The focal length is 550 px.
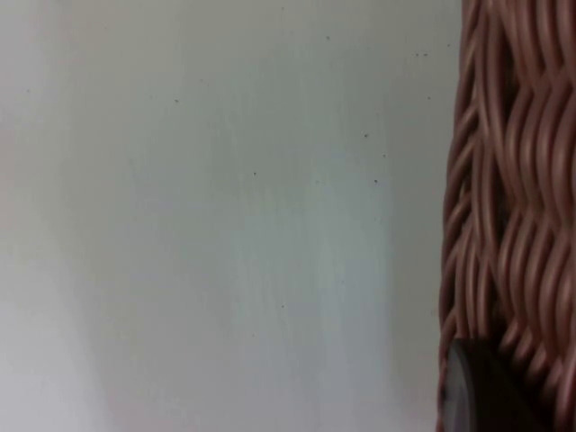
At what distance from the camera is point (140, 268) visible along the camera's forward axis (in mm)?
215

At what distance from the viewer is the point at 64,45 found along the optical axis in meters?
0.196

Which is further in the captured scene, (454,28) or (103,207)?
(454,28)

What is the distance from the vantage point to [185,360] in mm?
227

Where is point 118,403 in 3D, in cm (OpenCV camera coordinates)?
(-6.8, 7.0, 21.9)

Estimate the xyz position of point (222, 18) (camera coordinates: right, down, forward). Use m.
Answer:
(-0.027, -0.080, 0.214)

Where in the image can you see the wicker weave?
[513,207]

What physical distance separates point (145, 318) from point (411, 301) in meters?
0.124

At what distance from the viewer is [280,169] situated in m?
0.231

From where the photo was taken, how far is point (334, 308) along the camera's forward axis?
25.0 cm

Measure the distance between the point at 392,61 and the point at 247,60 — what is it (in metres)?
0.065

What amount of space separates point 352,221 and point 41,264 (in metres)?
0.127

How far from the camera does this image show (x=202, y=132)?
0.217 m

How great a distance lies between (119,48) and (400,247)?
147 millimetres

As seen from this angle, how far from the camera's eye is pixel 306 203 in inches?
9.33

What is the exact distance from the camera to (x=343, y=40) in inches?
9.07

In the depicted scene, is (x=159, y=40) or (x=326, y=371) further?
(x=326, y=371)
